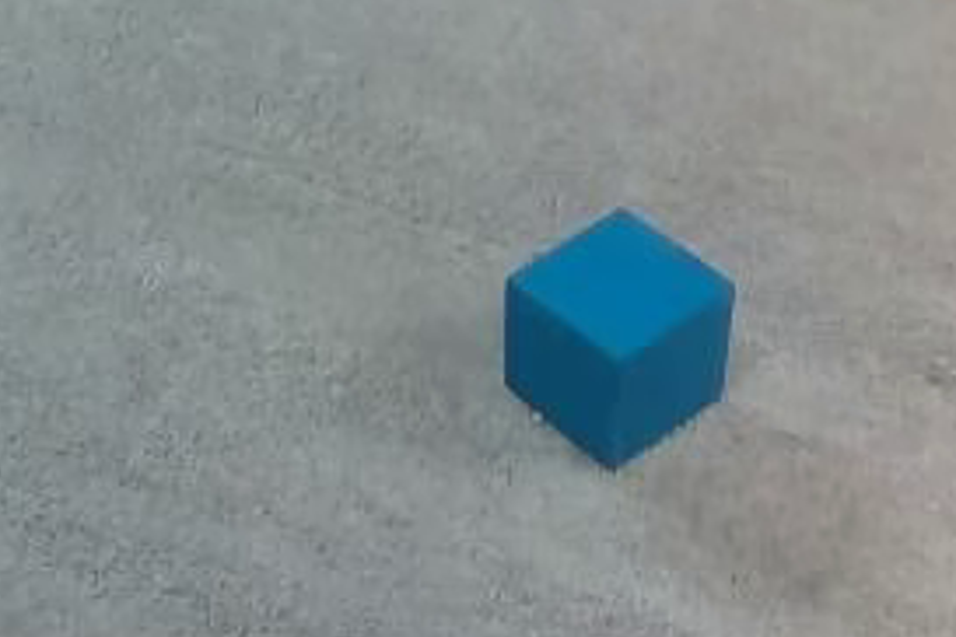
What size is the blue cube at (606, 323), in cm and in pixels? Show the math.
Actual size ≈ 5.7 cm
Endpoints: (534, 262), (703, 405)
Size in pixels = √((703 - 534)² + (405 - 262)²) = 221 px
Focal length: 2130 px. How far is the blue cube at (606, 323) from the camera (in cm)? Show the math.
Depth = focal length · actual size / size in pixels = 2130 · 5.7 / 221 = 54.9 cm
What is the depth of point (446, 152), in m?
0.627
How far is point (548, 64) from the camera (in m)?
0.653
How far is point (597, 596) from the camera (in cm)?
50.6
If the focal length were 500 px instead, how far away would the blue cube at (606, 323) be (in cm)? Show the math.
Depth = focal length · actual size / size in pixels = 500 · 5.7 / 221 = 12.9 cm
